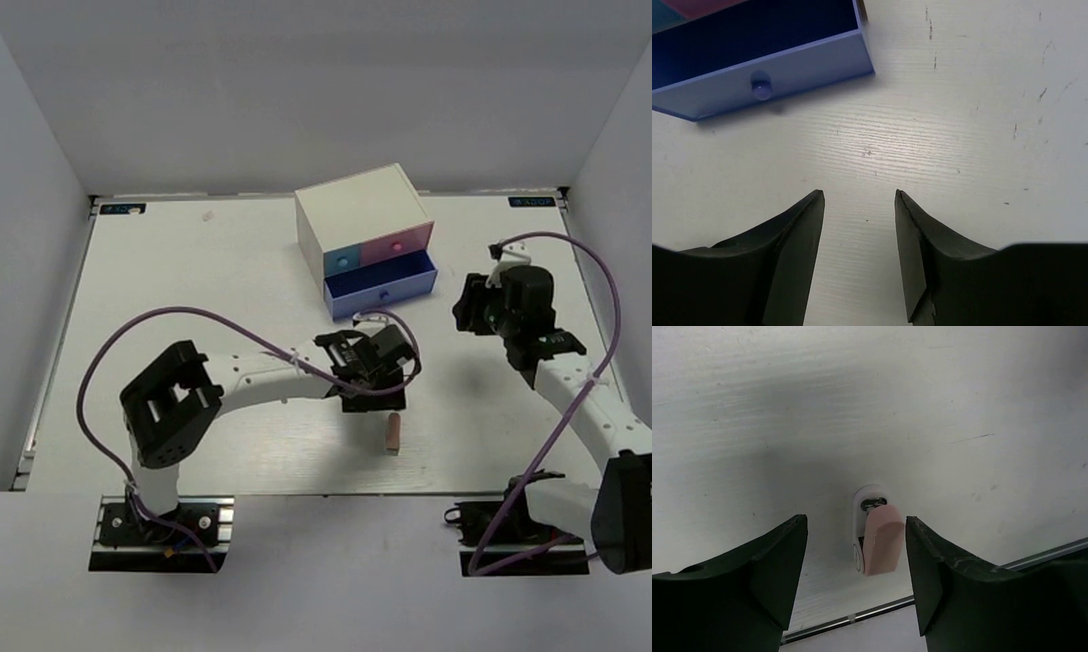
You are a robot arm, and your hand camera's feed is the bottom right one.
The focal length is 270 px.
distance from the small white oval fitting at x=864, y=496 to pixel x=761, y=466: 0.071 m
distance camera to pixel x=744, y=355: 0.131 m
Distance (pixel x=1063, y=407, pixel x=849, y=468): 0.175 m
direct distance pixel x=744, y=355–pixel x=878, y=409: 0.077 m
